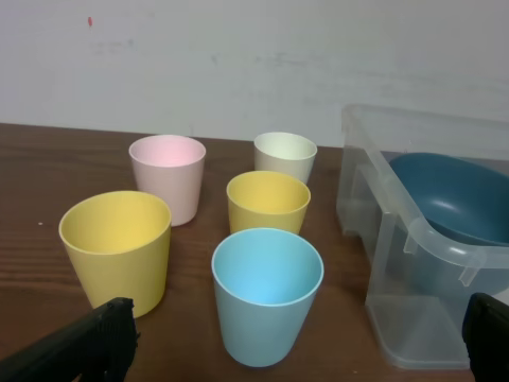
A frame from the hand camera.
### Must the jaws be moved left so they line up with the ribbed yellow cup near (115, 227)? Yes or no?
yes

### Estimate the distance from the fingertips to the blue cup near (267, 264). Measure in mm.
roughly 184 mm

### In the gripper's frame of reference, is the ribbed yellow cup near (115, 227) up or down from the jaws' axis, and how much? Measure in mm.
down: 84 mm

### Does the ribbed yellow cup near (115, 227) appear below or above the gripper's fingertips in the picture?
above

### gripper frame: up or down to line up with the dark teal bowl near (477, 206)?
down

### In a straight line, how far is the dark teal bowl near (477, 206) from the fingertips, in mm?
roughly 375 mm

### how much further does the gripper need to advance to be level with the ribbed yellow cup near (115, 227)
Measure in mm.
roughly 178 mm

